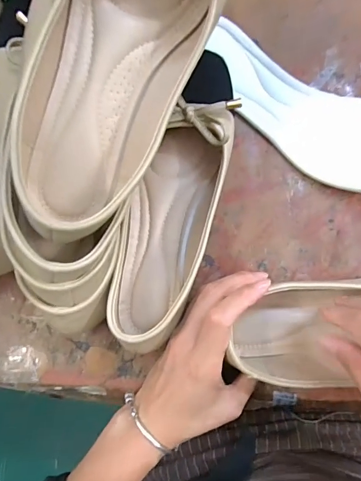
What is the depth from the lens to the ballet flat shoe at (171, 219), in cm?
30.3
